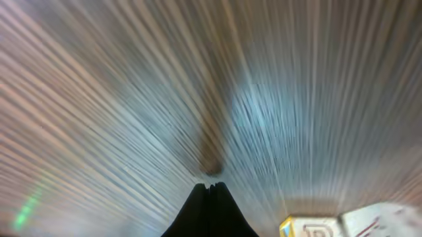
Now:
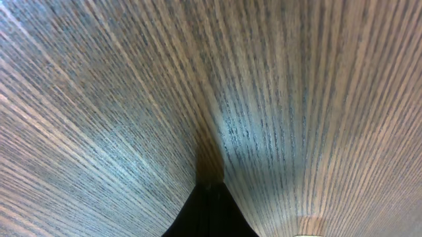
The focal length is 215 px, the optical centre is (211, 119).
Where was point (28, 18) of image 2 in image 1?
out of view
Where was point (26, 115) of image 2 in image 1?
out of view
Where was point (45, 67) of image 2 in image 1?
out of view
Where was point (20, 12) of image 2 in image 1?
out of view
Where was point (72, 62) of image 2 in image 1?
out of view
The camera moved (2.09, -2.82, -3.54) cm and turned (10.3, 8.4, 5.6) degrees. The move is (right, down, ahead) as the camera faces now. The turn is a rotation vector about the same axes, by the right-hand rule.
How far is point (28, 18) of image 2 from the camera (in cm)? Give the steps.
In image 1: out of view, so can't triangulate
Estimated depth ≈ 4.6 cm
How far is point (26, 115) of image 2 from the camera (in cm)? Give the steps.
In image 1: out of view, so can't triangulate
Estimated depth ≈ 6.1 cm
